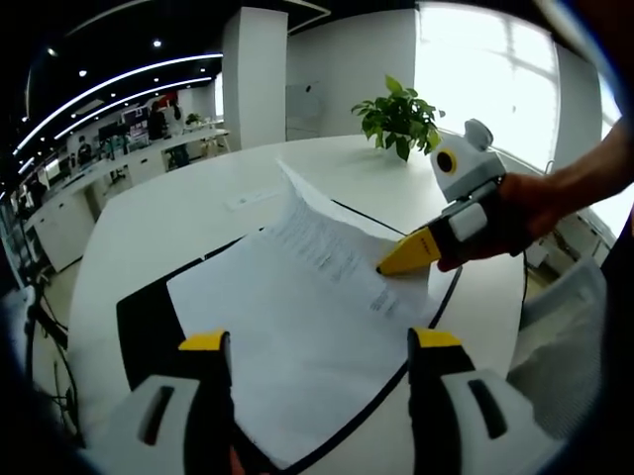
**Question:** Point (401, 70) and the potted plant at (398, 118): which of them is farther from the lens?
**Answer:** Point (401, 70)

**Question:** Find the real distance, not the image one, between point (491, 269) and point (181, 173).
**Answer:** 41 inches

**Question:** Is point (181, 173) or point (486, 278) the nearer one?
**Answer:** Point (486, 278)

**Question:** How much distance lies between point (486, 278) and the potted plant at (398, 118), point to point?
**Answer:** 27 inches

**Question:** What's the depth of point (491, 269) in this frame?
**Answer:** 11 inches

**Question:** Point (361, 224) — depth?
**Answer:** 15 inches

